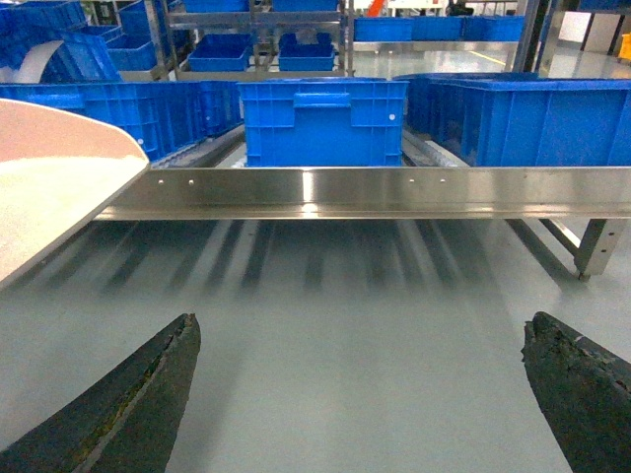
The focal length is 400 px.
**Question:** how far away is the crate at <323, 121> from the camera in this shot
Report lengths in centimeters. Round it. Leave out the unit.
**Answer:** 73

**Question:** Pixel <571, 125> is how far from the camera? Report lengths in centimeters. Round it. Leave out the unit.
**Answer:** 70

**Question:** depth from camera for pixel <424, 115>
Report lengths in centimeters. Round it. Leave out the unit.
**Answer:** 114

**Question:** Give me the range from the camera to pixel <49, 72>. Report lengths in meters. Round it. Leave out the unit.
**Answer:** 1.19

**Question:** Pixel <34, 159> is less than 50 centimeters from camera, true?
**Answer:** Yes

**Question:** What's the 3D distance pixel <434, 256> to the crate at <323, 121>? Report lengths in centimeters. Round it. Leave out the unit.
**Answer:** 55

